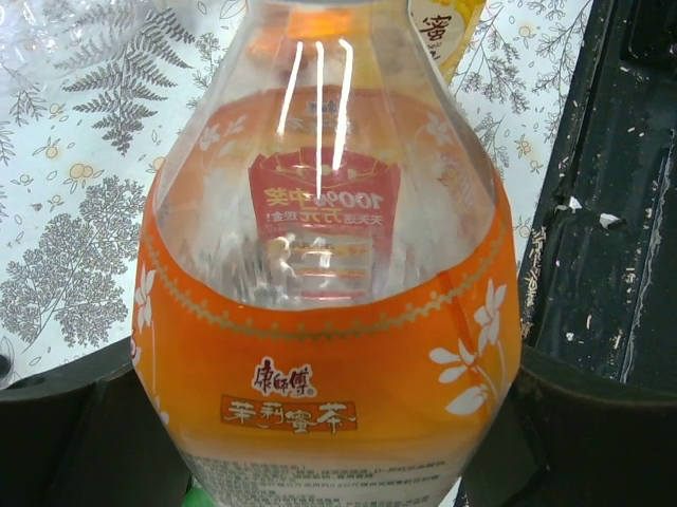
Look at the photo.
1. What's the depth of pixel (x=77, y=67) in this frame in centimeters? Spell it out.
thirty-one centimetres
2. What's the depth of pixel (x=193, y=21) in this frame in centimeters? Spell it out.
thirty-two centimetres
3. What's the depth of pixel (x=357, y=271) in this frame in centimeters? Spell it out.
six centimetres
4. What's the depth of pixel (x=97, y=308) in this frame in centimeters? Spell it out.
twenty-eight centimetres
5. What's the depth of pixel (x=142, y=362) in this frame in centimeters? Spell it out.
seven centimetres
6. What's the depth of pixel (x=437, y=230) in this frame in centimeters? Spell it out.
six centimetres
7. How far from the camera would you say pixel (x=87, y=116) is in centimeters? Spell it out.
thirty centimetres
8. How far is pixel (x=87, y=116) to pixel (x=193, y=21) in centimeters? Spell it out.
eleven centimetres
